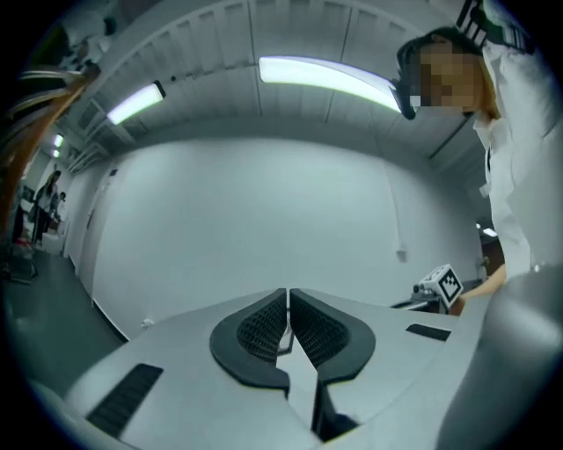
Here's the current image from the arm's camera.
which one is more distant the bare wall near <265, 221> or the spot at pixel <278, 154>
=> Comparing how far the bare wall near <265, 221> and the spot at pixel <278, 154> are from the camera, the farther is the spot at pixel <278, 154>.
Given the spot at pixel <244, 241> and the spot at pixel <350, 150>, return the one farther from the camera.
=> Comparing the spot at pixel <244, 241> with the spot at pixel <350, 150>, the object at greater depth is the spot at pixel <350, 150>.
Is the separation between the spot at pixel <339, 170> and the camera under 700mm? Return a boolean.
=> false
